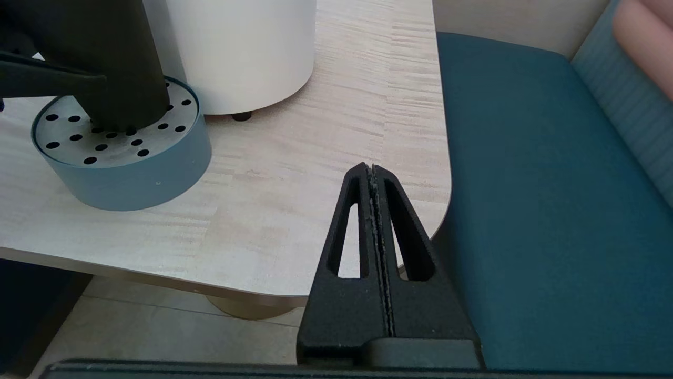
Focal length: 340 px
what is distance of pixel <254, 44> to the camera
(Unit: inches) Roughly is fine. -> 12 inches from the camera.
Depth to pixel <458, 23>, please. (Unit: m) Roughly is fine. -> I'd say 1.19 meters.
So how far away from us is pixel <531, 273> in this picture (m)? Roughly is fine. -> It's about 0.59 meters away.
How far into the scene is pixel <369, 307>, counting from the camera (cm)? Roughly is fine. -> Roughly 7 centimeters from the viewpoint.
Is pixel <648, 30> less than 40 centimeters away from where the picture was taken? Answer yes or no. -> no
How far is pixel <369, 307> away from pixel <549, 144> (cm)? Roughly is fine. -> It's about 91 centimeters.
